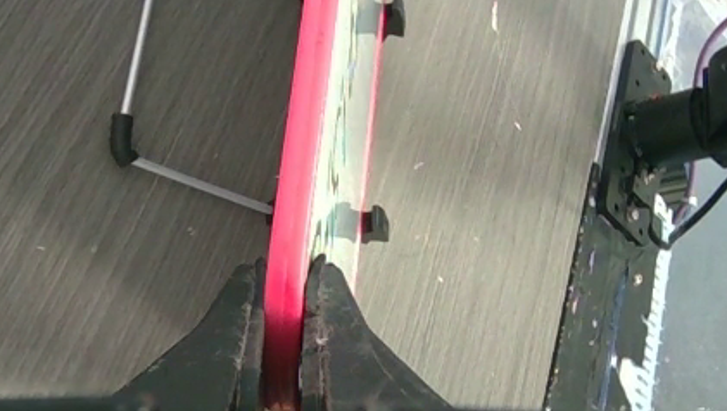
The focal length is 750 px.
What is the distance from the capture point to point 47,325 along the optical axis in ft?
1.06

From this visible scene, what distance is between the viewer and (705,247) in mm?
773

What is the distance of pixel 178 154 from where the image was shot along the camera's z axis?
1.258ft

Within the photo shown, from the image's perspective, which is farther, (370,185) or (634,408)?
(634,408)

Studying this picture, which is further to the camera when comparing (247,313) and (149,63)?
(149,63)

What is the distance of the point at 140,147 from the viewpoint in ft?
1.21

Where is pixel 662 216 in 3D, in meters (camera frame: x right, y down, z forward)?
(0.271, 0.010, 0.713)

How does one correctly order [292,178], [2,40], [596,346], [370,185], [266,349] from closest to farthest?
[266,349], [292,178], [2,40], [370,185], [596,346]

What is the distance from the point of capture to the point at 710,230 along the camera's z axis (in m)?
0.79

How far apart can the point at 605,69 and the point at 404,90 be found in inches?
10.89

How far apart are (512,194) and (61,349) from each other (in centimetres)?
35.9

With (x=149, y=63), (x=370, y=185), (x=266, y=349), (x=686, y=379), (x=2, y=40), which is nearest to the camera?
(x=266, y=349)

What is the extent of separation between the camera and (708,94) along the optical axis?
643mm

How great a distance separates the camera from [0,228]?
1.031 ft

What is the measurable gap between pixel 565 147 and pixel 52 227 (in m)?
0.44

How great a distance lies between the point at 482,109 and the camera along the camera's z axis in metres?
0.57

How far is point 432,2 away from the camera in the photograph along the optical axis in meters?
0.55

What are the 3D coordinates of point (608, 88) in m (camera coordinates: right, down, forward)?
(0.222, -0.107, 0.706)

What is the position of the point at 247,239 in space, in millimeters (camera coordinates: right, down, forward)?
(-64, 18, 404)

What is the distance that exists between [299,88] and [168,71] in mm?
283

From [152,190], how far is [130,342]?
76 mm

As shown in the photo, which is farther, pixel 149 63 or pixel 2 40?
pixel 149 63

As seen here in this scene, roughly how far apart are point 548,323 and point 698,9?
1.608 ft
